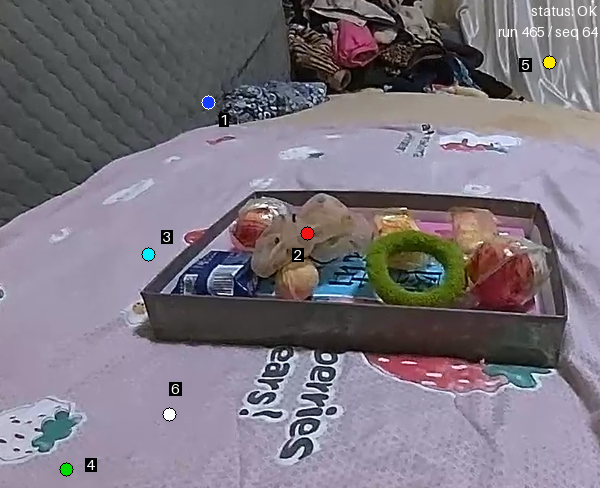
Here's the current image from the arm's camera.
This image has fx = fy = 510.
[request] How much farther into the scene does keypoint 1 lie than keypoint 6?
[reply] 106.6 centimetres.
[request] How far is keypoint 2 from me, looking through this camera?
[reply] 39.4 centimetres.
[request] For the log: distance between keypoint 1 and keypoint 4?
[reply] 122.0 centimetres.
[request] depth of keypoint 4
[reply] 23.9 centimetres.
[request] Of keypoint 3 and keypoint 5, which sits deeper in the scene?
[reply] Keypoint 5.
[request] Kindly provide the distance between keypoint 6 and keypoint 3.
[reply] 25.4 centimetres.
